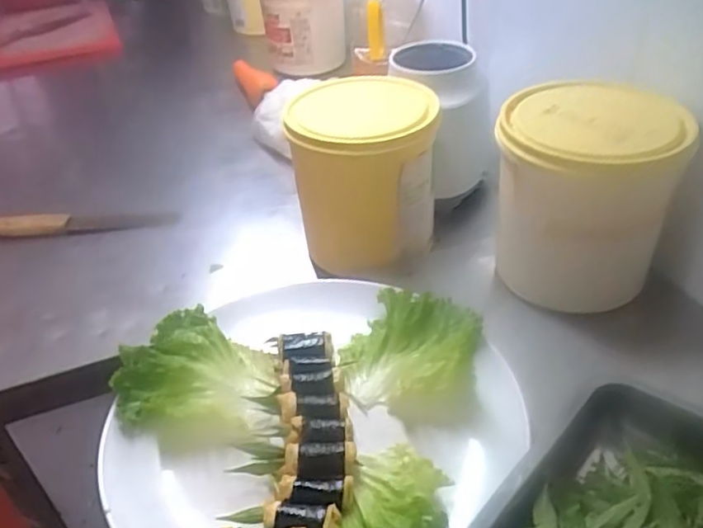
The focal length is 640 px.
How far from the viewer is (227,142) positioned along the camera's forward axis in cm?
112.2

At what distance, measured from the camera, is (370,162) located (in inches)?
26.54

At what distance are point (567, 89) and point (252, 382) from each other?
0.416m

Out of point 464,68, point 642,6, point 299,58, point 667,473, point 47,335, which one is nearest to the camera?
point 667,473

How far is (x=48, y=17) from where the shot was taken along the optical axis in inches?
53.71

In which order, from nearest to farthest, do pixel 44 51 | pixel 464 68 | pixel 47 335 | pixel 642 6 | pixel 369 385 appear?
pixel 369 385, pixel 47 335, pixel 464 68, pixel 642 6, pixel 44 51

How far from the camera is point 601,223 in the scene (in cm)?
57.6

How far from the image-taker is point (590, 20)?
1002mm

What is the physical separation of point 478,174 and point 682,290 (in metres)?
0.313

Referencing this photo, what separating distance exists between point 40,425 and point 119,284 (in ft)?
0.605

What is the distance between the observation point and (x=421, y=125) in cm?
67.2

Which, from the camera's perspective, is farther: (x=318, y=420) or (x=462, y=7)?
(x=462, y=7)

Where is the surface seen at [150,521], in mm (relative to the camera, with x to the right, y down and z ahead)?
(-149, 192, 477)

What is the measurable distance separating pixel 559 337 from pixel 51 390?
538 millimetres

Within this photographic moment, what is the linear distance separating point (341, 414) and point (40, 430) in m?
0.402

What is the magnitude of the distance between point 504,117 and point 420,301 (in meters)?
0.196

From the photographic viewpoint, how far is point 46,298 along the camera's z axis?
30.47 inches

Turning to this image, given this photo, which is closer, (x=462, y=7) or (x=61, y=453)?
(x=61, y=453)

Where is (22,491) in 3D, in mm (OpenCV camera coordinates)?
(-408, 282, 797)

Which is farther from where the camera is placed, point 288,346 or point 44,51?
point 44,51

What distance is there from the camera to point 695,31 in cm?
107.5

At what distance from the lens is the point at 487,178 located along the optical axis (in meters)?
0.897

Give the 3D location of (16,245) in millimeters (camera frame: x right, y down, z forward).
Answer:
(-454, -25, 871)
